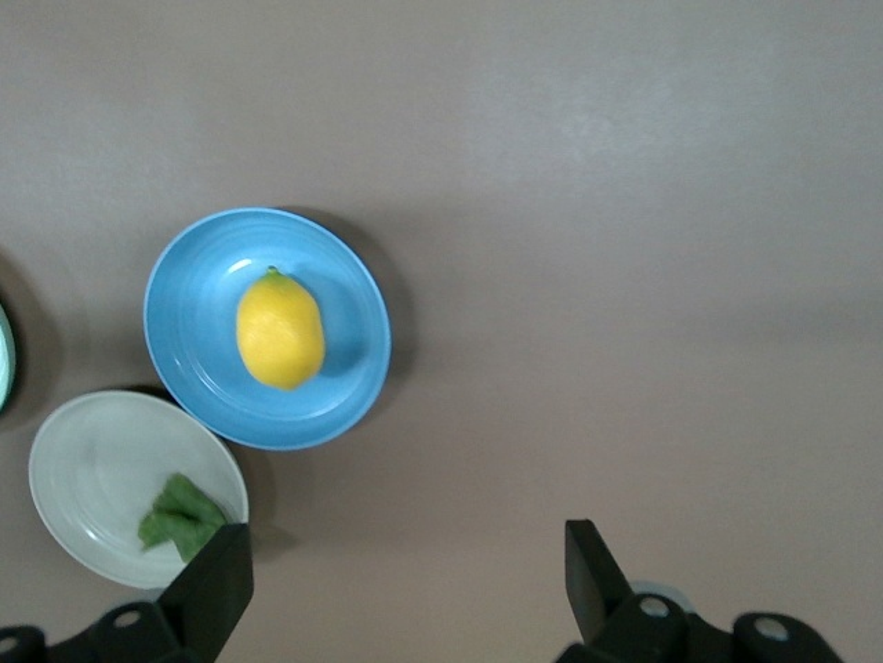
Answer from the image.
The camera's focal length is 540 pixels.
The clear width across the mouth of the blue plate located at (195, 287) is 18.3 cm.
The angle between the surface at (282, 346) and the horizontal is 14 deg.
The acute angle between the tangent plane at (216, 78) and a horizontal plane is 0 deg.
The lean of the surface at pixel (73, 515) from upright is 59 deg.
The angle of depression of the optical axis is 74 deg.
